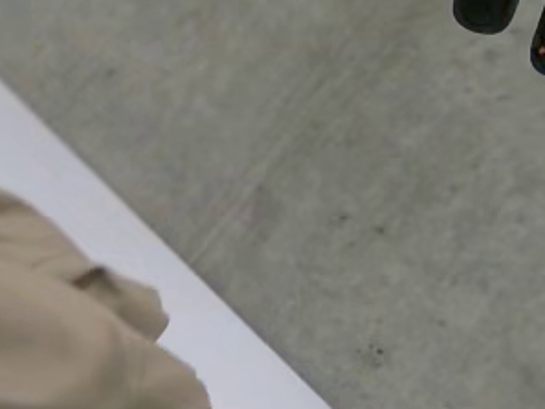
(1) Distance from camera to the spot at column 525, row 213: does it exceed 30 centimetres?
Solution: yes
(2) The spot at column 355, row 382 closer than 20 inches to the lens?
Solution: no
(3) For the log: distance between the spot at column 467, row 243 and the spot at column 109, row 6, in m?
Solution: 0.463
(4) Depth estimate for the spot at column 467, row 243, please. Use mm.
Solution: 666
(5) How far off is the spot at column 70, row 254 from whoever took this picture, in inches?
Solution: 14.3
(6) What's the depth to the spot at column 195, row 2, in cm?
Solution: 76.6
